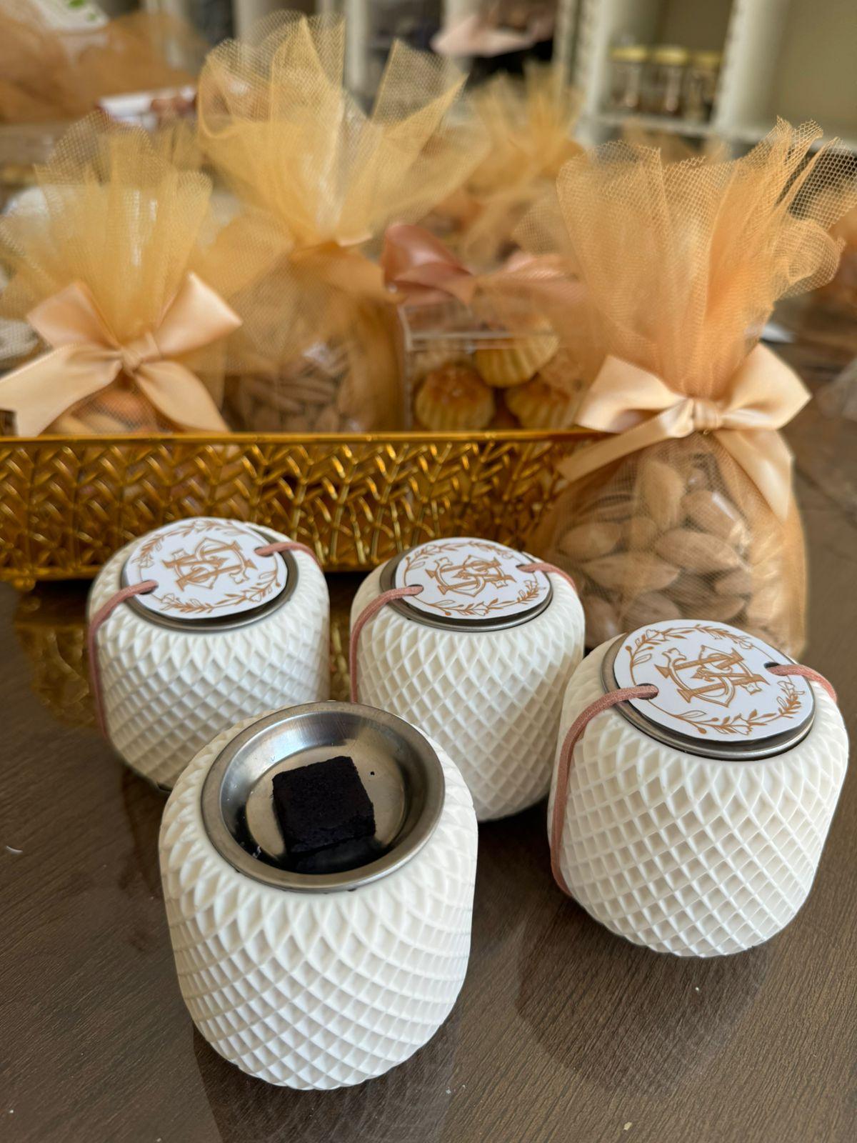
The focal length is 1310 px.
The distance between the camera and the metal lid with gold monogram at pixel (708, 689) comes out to 356 mm.
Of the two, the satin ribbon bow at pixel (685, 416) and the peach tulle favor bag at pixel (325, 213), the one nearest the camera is the satin ribbon bow.
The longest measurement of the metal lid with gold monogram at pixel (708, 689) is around 59 mm.
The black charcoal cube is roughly 23 mm across.
